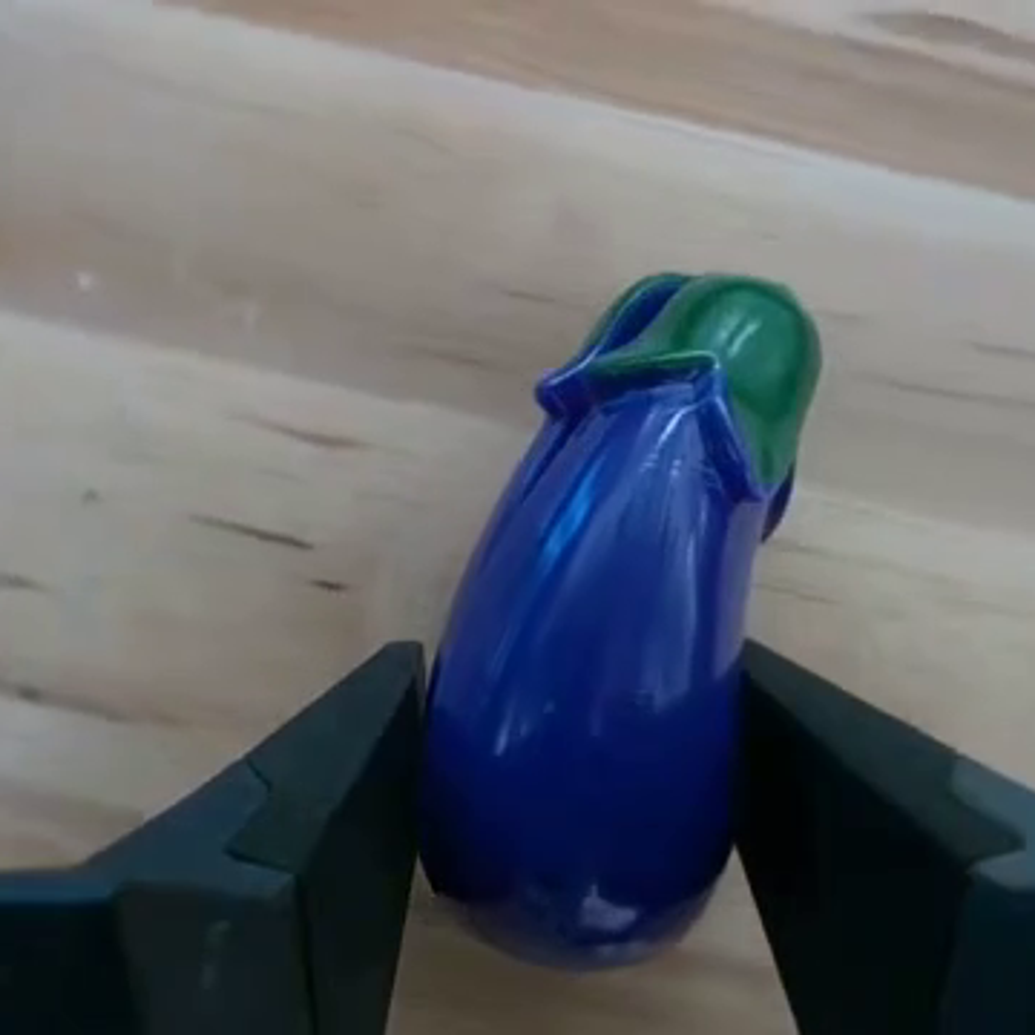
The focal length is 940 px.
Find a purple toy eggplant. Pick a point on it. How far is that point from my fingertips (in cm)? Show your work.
Where the fingertips would meet: at (580, 680), depth ~ 10.9 cm
Purple toy eggplant: at (579, 748), depth ~ 8.3 cm
Forward = object depth - fingertip depth = 8.3 - 10.9 = -2.6 cm
Right of the fingertips ~ -0.3 cm
Down from the fingertips ~ 0.2 cm
Distance = sqrt(forward**2 + right**2 + down**2) = sqrt((-2.6)**2 + (-0.3)**2 + 0.2**2) = 2.6 cm
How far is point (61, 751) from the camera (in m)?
0.113
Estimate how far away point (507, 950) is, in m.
0.091
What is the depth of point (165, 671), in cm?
11.4
